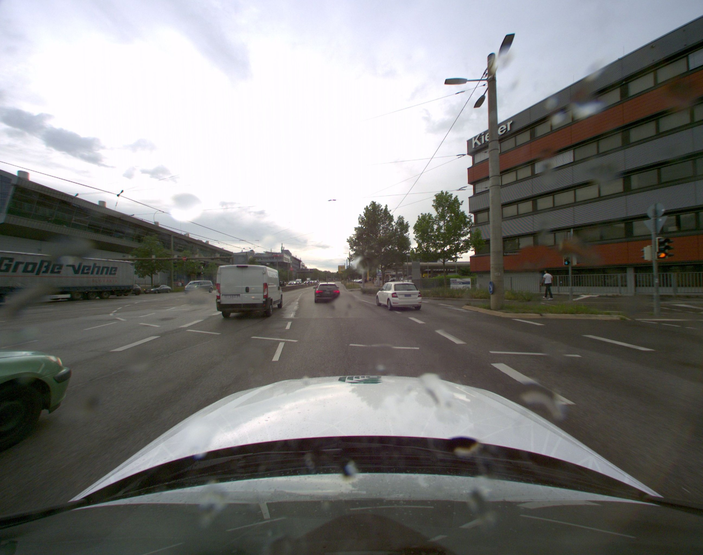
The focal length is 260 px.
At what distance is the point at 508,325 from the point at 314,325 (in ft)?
21.1

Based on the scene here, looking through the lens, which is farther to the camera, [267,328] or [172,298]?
[172,298]

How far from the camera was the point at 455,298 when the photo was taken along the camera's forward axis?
64.7 ft

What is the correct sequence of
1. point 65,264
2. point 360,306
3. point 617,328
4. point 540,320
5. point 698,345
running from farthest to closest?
1. point 65,264
2. point 360,306
3. point 540,320
4. point 617,328
5. point 698,345

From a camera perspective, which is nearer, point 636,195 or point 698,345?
point 698,345

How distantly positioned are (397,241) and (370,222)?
5392 millimetres

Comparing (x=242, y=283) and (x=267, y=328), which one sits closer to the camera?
(x=267, y=328)

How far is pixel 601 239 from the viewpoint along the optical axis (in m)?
24.2

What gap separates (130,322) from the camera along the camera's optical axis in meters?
10.7

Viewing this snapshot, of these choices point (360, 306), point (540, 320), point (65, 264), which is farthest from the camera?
point (65, 264)

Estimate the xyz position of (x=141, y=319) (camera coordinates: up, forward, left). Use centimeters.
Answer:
(-182, 1100, 897)

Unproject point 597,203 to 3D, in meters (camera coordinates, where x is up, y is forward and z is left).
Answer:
(6.60, 24.11, -22.12)

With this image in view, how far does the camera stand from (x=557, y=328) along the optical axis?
7.82 m

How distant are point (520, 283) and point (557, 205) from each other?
29.0 ft

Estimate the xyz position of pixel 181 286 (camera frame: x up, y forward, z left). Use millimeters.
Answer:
(-2671, 65209, 43364)

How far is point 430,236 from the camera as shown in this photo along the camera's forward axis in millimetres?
20922

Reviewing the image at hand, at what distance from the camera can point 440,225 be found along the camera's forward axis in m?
22.3

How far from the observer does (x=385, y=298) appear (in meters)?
14.1

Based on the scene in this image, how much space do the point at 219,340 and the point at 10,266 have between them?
2615 centimetres

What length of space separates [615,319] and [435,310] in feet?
21.3

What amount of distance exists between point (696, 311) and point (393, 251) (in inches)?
799

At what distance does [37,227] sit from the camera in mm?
39151

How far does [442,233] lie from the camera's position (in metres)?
19.9
